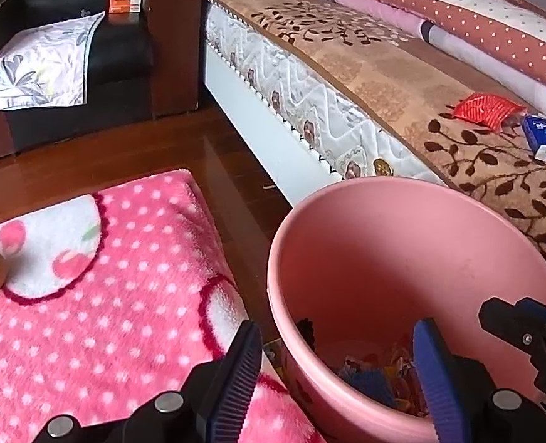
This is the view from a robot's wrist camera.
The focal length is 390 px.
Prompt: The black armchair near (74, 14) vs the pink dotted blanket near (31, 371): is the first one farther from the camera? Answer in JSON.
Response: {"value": true}

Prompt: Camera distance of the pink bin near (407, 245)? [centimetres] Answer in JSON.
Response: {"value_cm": 35.4}

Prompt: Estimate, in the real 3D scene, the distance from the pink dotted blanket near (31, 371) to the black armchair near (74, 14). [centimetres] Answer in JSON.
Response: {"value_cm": 158.5}

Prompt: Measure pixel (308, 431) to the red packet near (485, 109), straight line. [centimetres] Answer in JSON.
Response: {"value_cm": 45.3}

